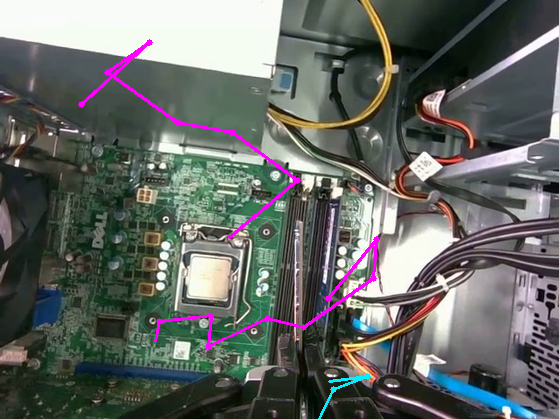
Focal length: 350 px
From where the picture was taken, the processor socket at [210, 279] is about 25.3 centimetres away.
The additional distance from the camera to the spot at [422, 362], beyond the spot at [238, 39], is 11.0 centimetres.
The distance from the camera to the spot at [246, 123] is 18.6 centimetres.
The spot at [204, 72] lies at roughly 12.4 centimetres from the camera.
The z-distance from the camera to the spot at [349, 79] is 28.3 centimetres.
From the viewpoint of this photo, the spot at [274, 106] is 25.2 centimetres away.
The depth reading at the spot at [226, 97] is 14.8 centimetres.
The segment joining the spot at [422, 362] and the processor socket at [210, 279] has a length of 15.6 centimetres.
